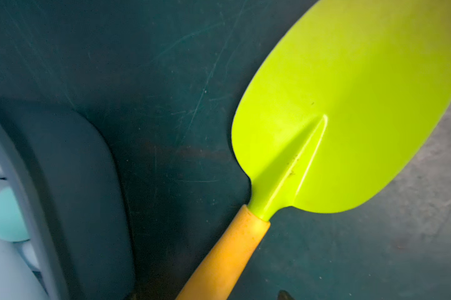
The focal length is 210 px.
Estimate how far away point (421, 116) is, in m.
0.087
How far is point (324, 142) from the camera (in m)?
0.101
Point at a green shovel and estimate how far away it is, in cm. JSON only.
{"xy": [365, 103], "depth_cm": 9.2}
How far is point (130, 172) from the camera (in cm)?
14.0
